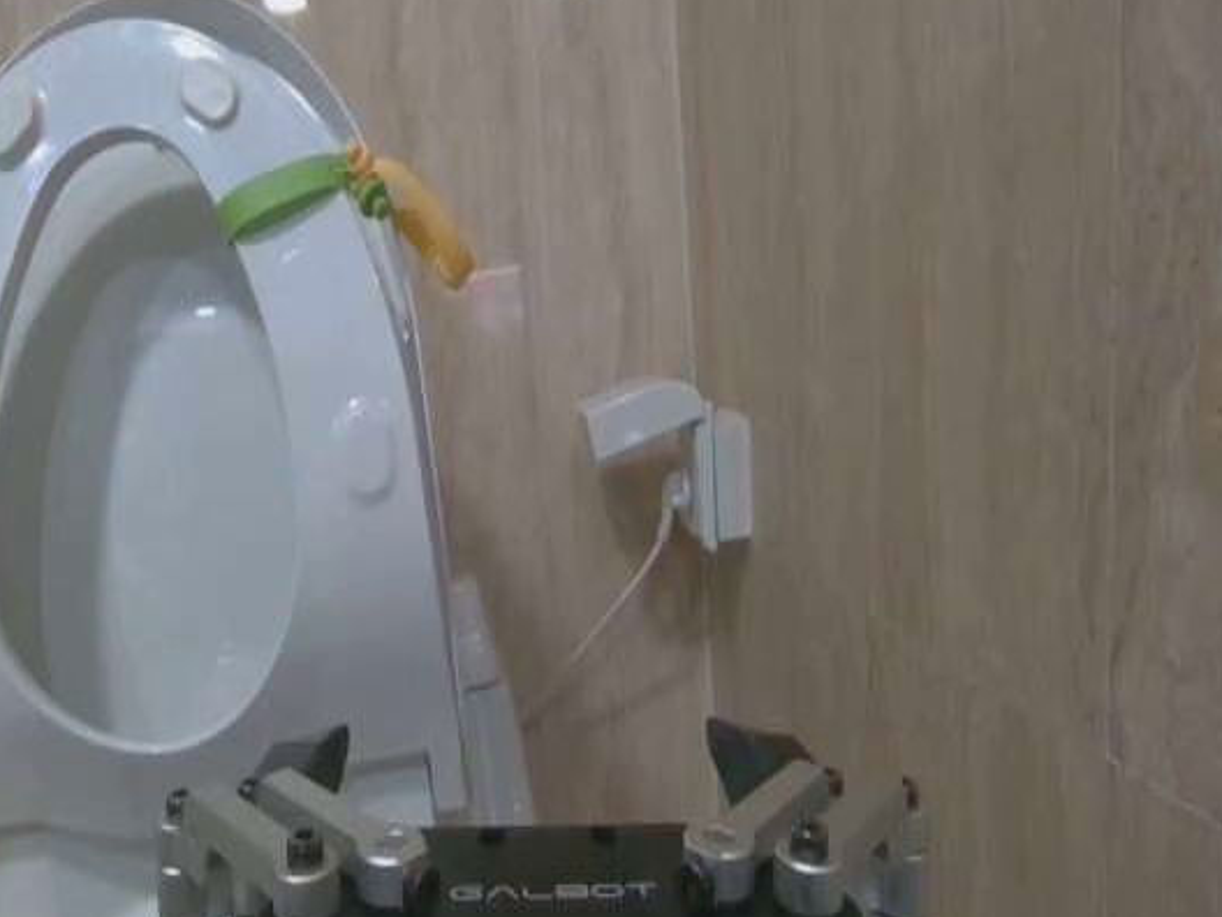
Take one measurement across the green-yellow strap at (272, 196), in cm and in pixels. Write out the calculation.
Actual span ≈ 8.6 cm
Opposite edges: (220, 223), (346, 160)
Apparent span = √((346 − 220)² + (223 − 160)²) = 141 px
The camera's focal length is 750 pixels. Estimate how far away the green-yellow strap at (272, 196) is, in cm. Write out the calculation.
Distance from the camera = focal length × actual span / apparent span = 750 × 8.6 / 141 = 45.7 cm
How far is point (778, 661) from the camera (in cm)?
78.3
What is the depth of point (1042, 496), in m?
0.409
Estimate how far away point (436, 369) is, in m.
0.822
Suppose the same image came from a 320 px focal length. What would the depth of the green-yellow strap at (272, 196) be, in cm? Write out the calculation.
Distance from the camera = focal length × actual span / apparent span = 320 × 8.6 / 141 = 19.5 cm
